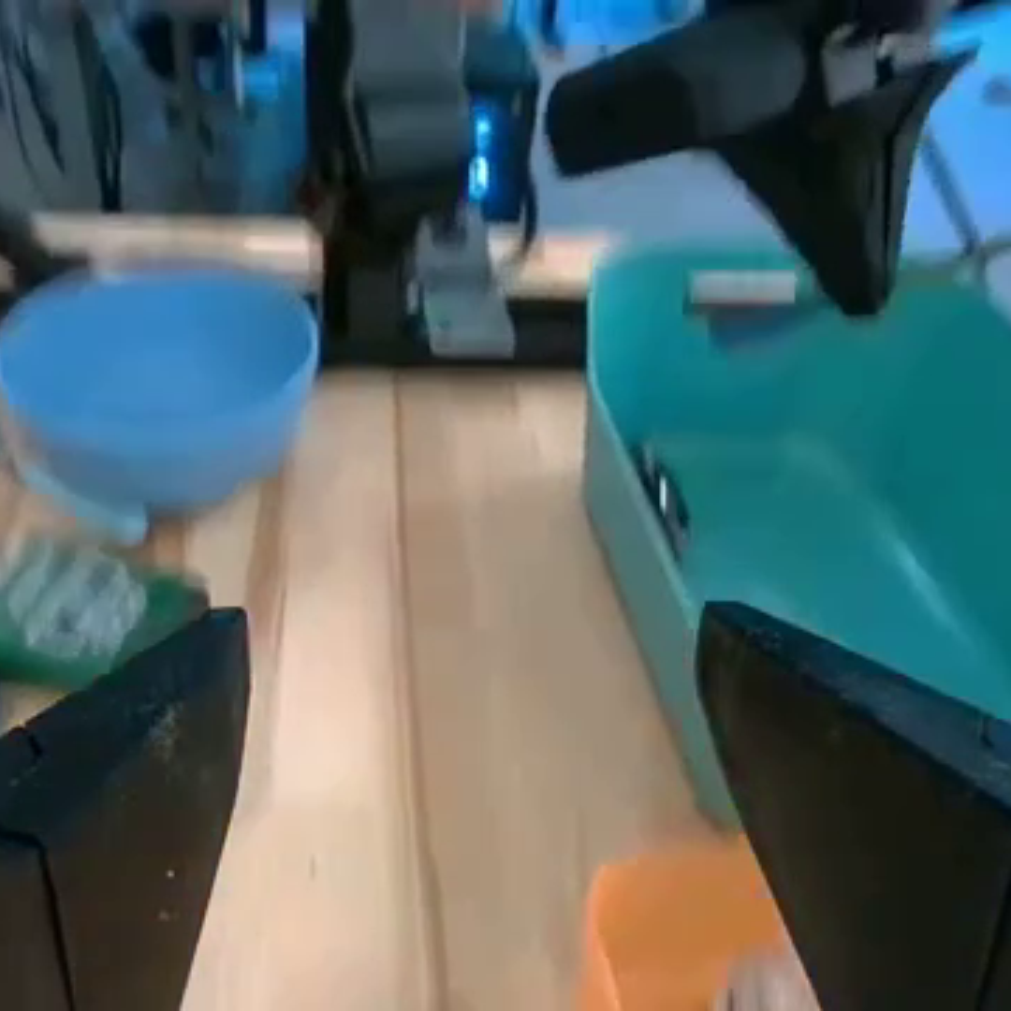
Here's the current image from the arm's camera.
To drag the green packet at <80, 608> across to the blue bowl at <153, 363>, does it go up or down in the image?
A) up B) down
A)
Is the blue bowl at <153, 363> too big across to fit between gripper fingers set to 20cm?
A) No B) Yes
A)
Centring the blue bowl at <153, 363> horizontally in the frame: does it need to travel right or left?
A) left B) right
B)
